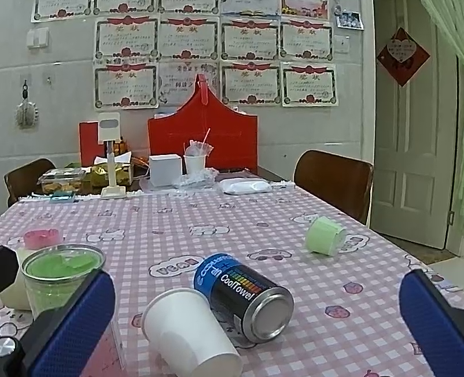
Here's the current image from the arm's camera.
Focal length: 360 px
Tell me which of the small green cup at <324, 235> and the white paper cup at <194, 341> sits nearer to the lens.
white paper cup

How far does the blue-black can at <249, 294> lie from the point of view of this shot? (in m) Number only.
0.3

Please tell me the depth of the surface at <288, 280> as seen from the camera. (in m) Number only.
0.5

